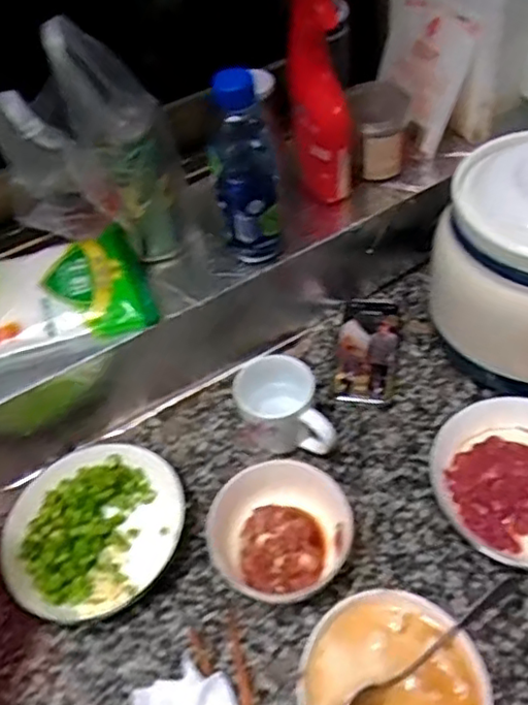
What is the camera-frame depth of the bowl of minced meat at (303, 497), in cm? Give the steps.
Opposite edges: (205, 531), (354, 531)
Actual span across the view ≈ 14.0 cm
Span in pixels = 354 − 205 = 149 px
Focal length ≈ 660 px
Depth = focal length × actual span / span in pixels = 660 × 14.0 / 149 = 62.0 cm
